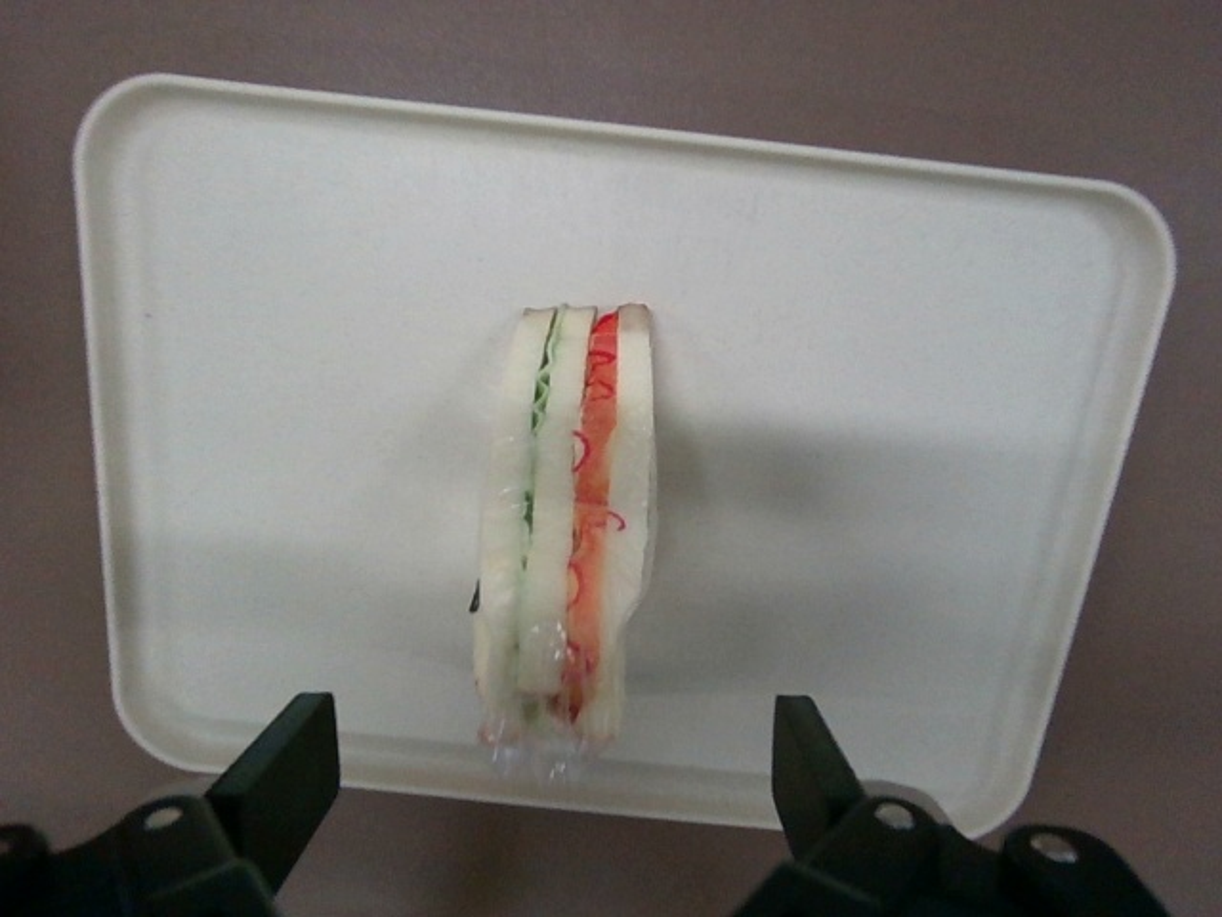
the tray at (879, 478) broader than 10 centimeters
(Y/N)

Y

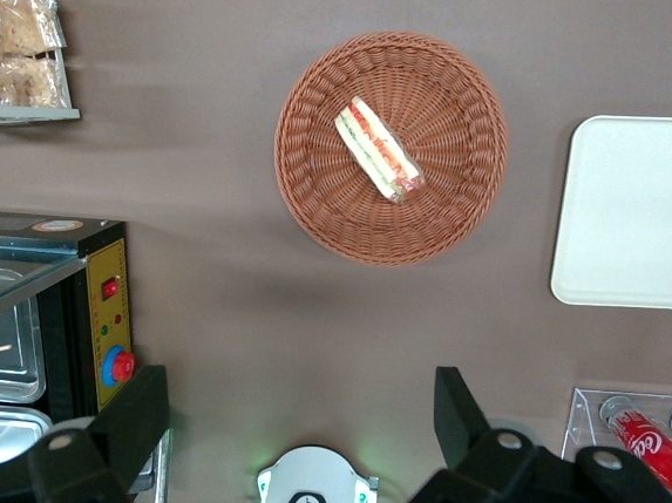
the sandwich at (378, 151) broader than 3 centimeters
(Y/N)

Y

